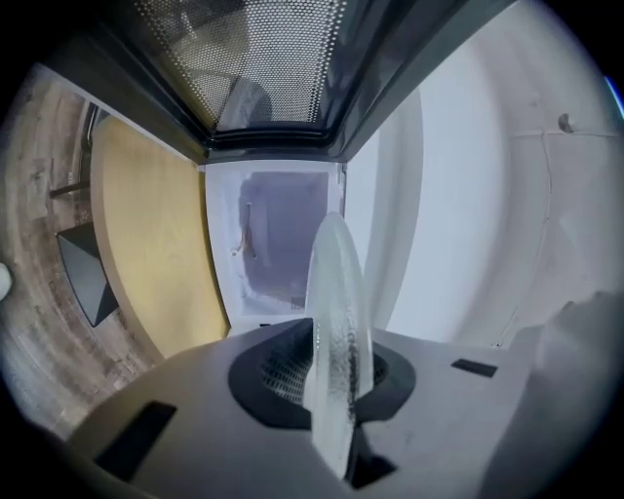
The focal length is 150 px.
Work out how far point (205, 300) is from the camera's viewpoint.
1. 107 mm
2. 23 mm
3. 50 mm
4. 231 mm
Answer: 4.
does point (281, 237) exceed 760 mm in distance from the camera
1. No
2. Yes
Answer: 1.
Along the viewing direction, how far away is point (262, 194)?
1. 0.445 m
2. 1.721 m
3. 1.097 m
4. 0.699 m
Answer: 1.
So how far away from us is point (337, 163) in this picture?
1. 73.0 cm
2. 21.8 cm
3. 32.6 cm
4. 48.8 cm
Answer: 2.
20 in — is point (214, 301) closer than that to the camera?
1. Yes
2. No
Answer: 1.
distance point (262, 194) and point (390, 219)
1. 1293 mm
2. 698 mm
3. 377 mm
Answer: 2.
